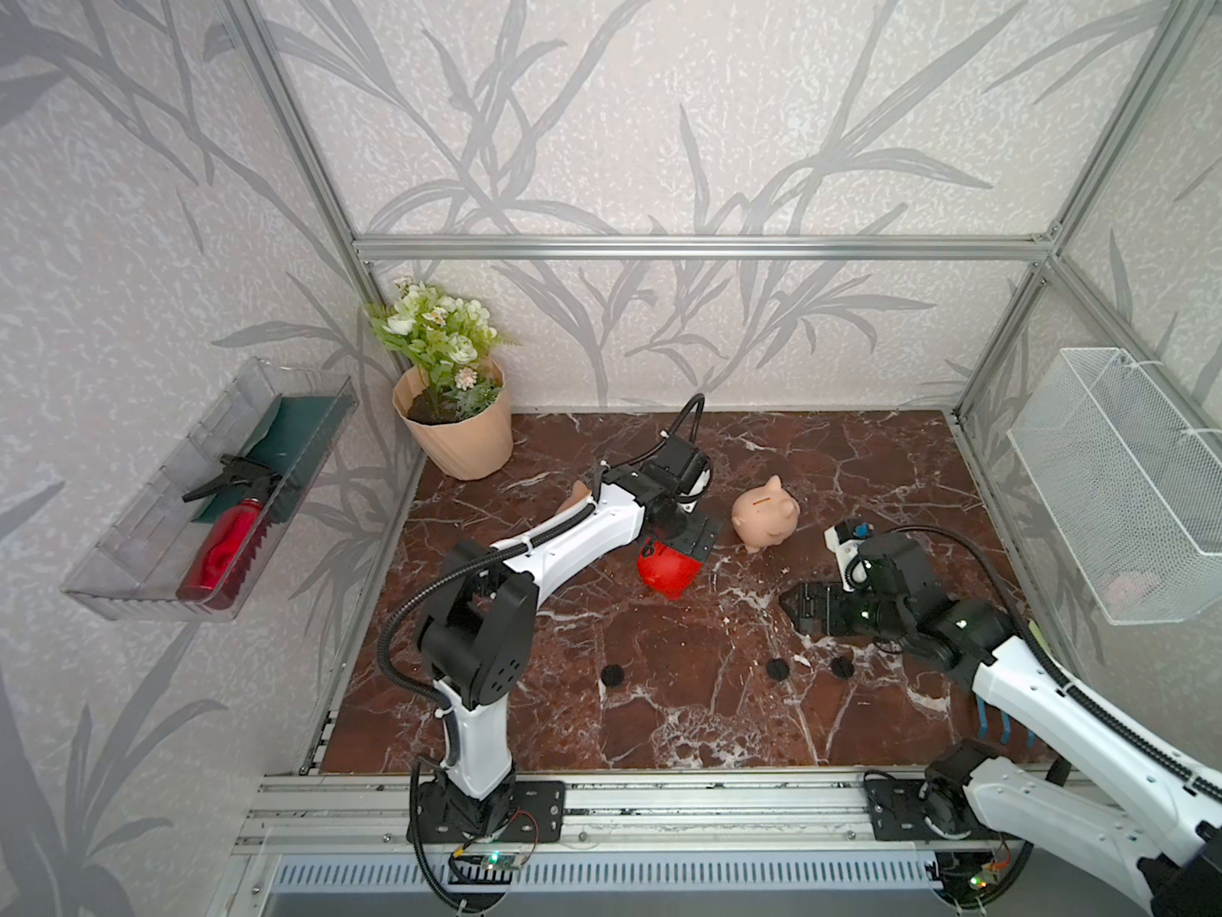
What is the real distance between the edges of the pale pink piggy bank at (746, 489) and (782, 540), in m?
0.107
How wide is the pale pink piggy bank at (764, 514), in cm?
12.0
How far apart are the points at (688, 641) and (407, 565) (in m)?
0.513
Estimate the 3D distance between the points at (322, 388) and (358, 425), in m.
0.140
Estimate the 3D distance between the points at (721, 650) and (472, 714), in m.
0.467
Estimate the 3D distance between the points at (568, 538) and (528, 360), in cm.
70.4
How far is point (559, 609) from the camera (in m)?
0.939
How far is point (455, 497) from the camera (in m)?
1.089
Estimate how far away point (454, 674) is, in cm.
49.6
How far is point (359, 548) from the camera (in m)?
1.018
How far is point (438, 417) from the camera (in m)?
1.056
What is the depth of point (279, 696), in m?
0.812
